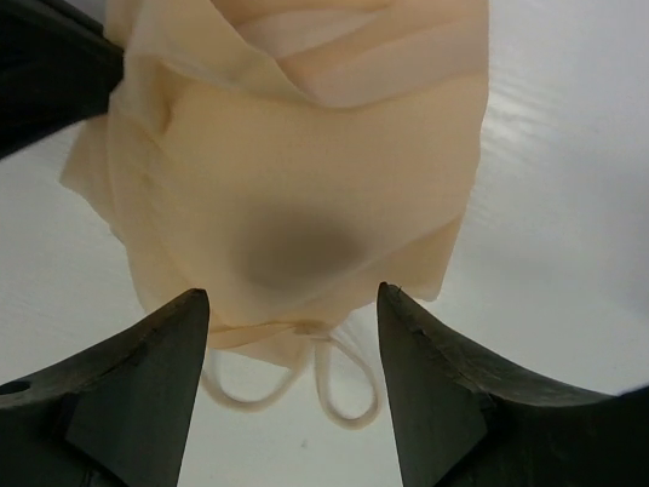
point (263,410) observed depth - 253 mm
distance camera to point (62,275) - 225 mm
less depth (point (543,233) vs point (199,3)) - Point (199,3)
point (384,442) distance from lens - 262 mm
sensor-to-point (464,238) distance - 221 mm
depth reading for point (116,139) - 173 mm
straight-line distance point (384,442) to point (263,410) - 68 mm
